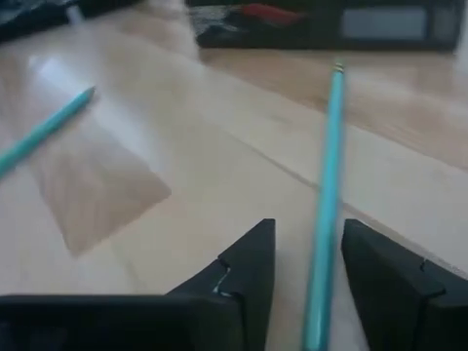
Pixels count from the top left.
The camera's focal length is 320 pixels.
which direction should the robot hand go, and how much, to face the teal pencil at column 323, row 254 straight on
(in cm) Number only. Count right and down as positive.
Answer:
(0.3, 0.7)
